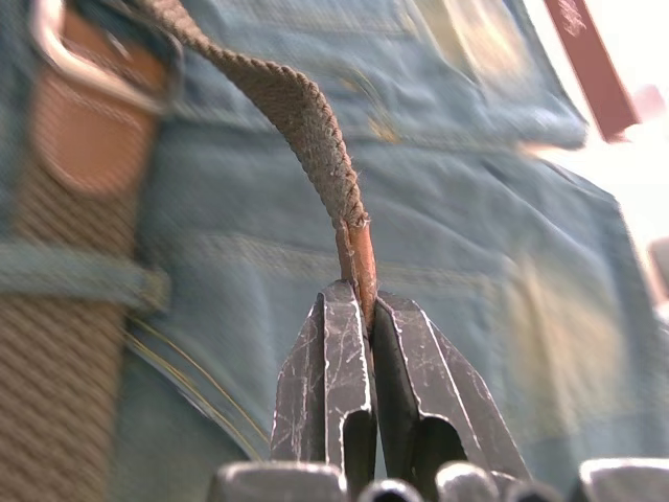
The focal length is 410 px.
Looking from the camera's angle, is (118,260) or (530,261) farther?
(530,261)

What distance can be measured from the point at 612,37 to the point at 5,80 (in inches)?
20.40

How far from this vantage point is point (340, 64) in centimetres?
23.0

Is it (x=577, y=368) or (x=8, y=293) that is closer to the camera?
(x=8, y=293)

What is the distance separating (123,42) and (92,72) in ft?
0.067

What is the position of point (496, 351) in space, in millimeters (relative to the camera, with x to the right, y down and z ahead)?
(92, 58, 234)

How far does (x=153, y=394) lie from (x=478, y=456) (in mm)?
115

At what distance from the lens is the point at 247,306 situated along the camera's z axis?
15.9 centimetres

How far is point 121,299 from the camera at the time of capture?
13.7 cm

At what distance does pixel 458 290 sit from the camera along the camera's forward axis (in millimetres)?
232

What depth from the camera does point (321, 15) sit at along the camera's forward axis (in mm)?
235

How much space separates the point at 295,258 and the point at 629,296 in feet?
1.004

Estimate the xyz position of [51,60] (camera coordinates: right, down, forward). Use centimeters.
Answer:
(-10.2, -6.9, 14.5)

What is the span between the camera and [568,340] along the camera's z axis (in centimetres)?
27.5

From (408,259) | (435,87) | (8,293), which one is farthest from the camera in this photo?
(435,87)

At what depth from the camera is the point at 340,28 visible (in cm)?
24.0

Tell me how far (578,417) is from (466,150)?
18.6 cm

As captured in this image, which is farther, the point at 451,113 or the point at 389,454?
the point at 451,113

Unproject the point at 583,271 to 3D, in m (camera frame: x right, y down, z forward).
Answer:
(0.190, 0.016, 0.310)

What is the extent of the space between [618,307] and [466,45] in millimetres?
238

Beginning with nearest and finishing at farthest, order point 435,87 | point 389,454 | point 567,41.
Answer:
point 389,454 < point 435,87 < point 567,41

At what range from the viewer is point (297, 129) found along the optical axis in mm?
110

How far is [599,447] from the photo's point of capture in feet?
0.855
